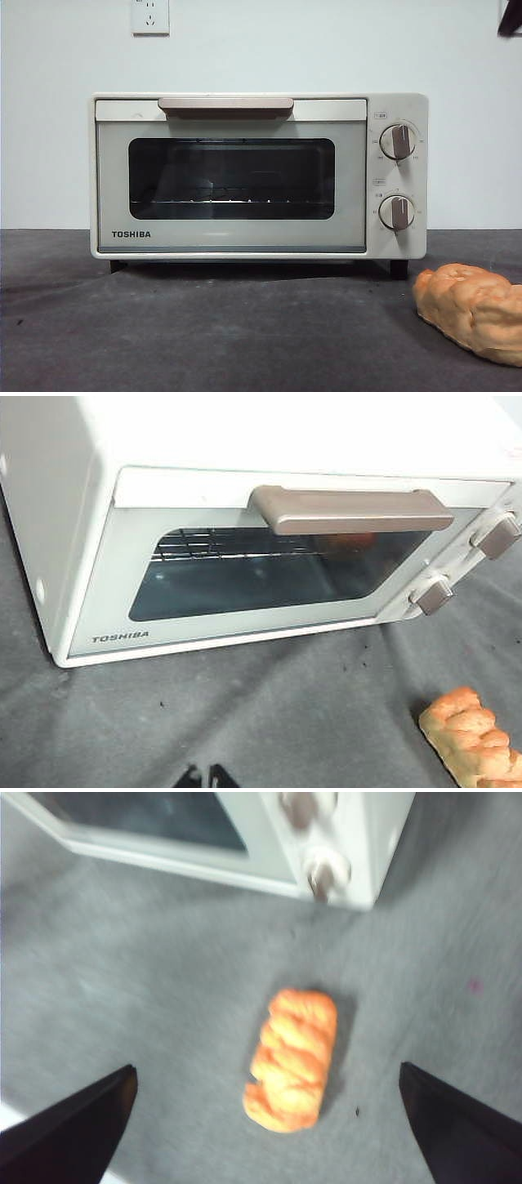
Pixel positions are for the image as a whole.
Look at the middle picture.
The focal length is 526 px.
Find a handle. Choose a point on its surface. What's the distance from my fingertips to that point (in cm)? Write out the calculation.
Where the fingertips would meet: pixel (211, 781), depth ≈ 12.3 cm
Handle: pixel (351, 508), depth ≈ 28.7 cm
Ahead = object depth - fingertip depth = 28.7 - 12.3 = 16.4 cm
Right of the fingertips ≈ 7.8 cm
Down from the fingertips ≈ -10.9 cm
Distance = sqrt(ahead^2 + right^2 + down^2) = sqrt(16.4^2 + 7.8^2 + (-10.9)^2) = 21.2 cm
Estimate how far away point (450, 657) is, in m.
0.56
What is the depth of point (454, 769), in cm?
45.7
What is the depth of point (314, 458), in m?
0.28
